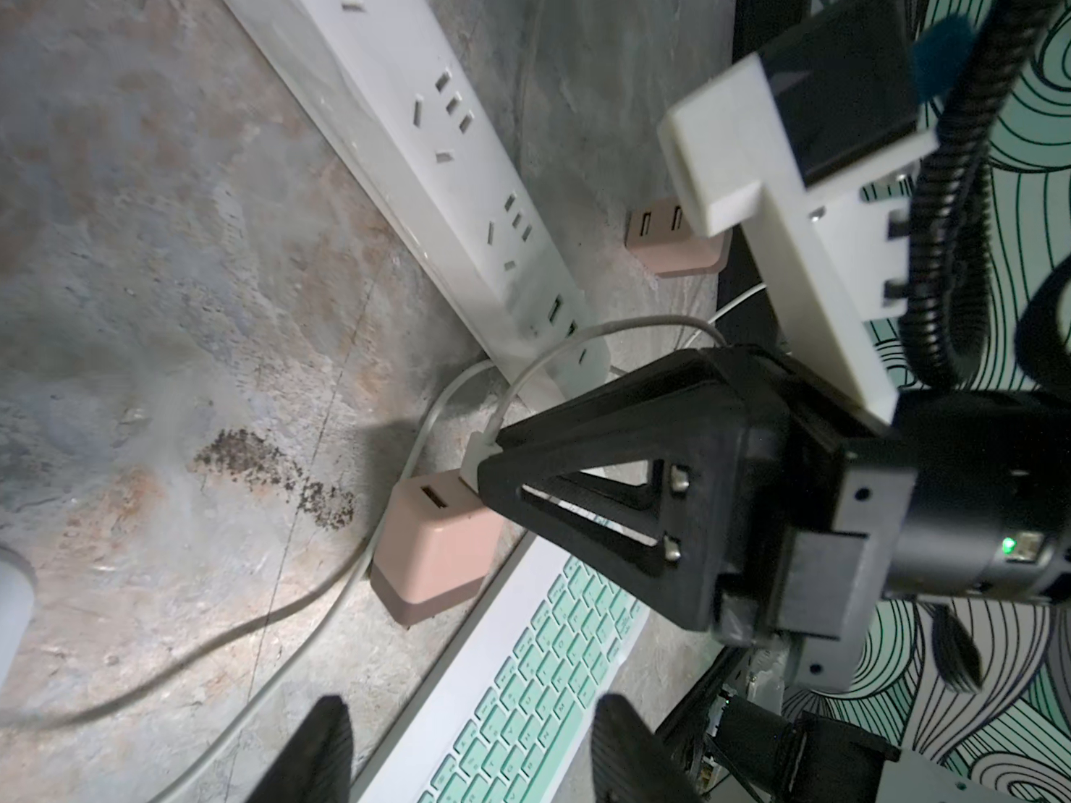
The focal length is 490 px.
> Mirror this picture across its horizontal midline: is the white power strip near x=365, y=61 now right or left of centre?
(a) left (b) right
(a)
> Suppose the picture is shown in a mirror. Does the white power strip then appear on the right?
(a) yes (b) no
(a)
